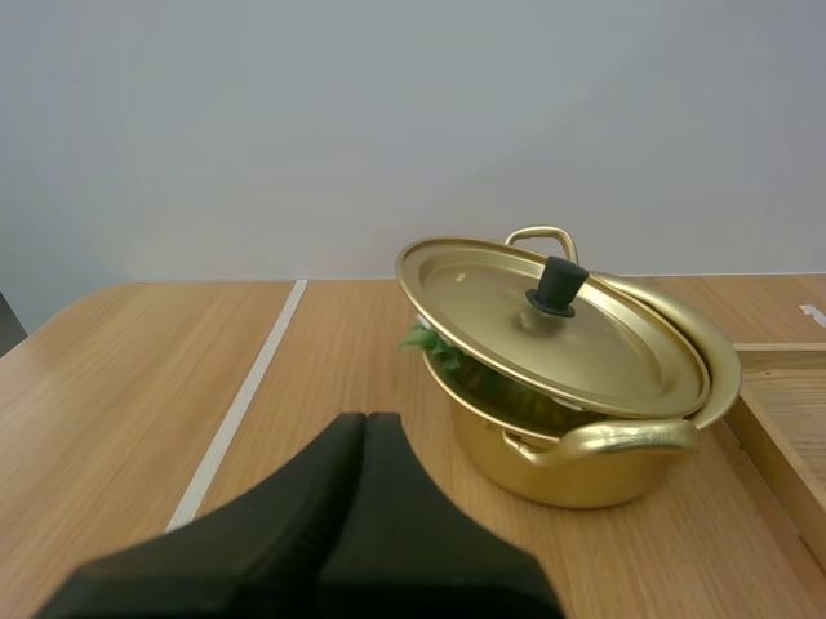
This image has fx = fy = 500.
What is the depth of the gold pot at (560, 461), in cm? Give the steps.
Actual size ≈ 14.1 cm
Edge pixels: (399, 278), (692, 454)
Size in pixels = √((692 - 399)² + (454 - 278)²) = 342 px
Distance = focal length · actual size / size in pixels = 500 · 14.1 / 342 = 20.6 cm
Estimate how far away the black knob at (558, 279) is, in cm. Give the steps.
Actual size ≈ 2.8 cm
Edge pixels: (546, 313), (565, 261)
Size in pixels = √((565 - 546)² + (313 - 261)²) = 55 px
Distance = focal length · actual size / size in pixels = 500 · 2.8 / 55 = 25.5 cm
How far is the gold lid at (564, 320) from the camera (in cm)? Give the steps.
Actual size ≈ 16.8 cm
Edge pixels: (425, 239), (702, 401)
Size in pixels = √((702 - 425)² + (401 - 239)²) = 321 px
Distance = focal length · actual size / size in pixels = 500 · 16.8 / 321 = 26.2 cm
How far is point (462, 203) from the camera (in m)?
0.45
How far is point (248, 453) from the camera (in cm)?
30.3
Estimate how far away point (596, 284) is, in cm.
32.7
